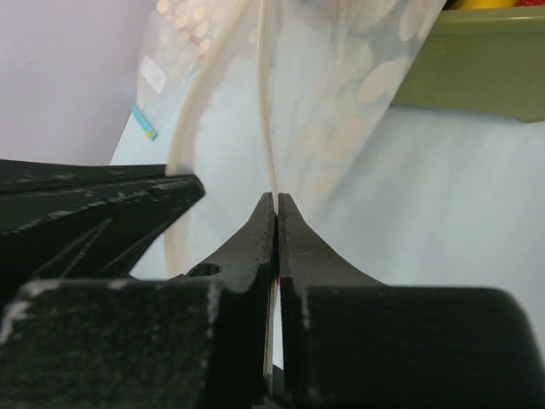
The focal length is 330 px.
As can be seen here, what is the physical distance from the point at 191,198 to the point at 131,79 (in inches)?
27.24

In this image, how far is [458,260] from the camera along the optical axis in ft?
1.08

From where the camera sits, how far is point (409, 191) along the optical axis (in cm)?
38.2

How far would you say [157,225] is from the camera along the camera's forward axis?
0.14 m

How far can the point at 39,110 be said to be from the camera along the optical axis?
594mm

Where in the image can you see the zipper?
(266, 102)

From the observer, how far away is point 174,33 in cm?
76.0

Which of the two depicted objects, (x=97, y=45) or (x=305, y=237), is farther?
(x=97, y=45)

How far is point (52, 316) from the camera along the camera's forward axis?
0.04 meters

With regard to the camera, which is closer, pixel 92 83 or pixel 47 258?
pixel 47 258

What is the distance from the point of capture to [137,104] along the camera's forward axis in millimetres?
747

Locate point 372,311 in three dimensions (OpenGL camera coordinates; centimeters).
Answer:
(1.0, -1.1, -3.6)

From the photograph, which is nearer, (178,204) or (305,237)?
(305,237)

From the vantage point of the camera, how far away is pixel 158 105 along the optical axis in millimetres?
718

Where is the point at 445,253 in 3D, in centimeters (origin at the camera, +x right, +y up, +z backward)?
(17.3, -4.7, -33.7)

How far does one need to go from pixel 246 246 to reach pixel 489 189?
33.8 cm

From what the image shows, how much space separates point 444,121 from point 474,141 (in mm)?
44

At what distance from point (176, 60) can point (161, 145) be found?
0.23 metres
